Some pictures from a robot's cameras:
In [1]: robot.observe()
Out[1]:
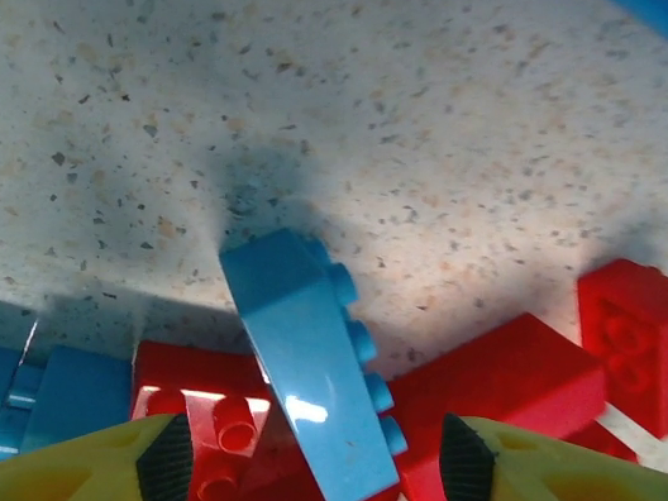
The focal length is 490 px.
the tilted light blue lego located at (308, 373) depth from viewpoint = 10.2 cm
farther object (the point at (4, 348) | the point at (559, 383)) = the point at (559, 383)
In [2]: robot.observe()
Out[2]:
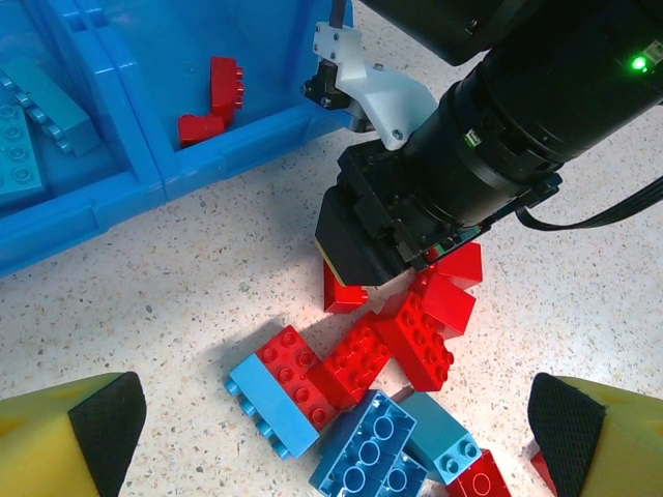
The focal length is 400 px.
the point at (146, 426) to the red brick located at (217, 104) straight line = 22.6 cm
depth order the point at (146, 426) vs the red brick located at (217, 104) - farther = the red brick located at (217, 104)
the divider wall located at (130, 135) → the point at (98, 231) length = 7.0 cm
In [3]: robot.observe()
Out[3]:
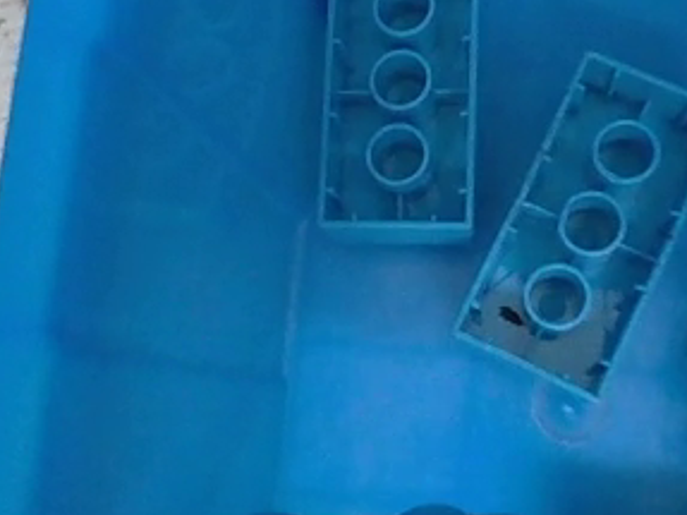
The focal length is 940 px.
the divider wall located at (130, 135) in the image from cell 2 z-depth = 21.8 cm
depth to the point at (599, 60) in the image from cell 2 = 12.6 cm
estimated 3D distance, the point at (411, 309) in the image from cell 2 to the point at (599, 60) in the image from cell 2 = 17.9 cm
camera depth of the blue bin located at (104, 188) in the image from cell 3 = 11.9 cm
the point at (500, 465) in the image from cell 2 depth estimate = 29.1 cm
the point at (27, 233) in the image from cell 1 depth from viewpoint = 10.3 cm
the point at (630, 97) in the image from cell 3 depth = 18.7 cm
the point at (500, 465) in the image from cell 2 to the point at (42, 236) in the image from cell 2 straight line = 33.7 cm
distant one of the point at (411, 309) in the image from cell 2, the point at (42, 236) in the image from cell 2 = the point at (411, 309) in the image from cell 2
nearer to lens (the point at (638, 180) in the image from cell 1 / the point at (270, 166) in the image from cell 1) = the point at (270, 166) in the image from cell 1
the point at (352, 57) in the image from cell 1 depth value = 11.5 cm
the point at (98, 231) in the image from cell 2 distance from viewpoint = 25.0 cm
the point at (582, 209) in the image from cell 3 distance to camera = 18.9 cm
